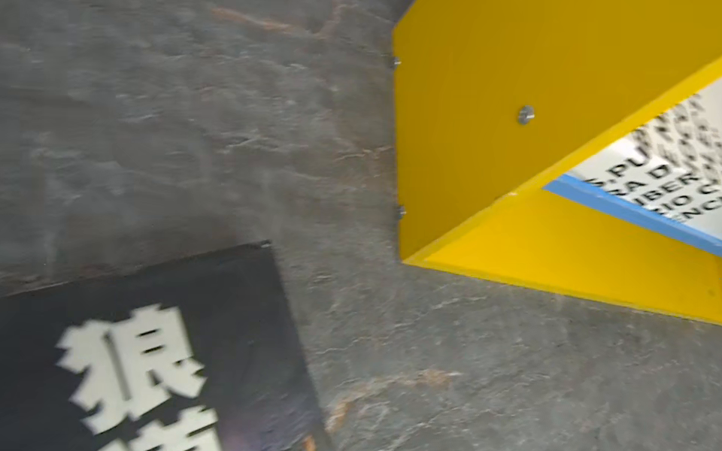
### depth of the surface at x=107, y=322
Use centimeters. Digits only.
26.3

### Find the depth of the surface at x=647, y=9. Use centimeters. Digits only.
21.7

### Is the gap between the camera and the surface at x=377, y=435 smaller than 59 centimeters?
yes

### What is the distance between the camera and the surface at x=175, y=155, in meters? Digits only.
0.331

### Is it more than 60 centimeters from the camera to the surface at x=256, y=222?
no

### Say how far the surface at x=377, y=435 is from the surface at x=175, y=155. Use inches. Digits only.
7.7

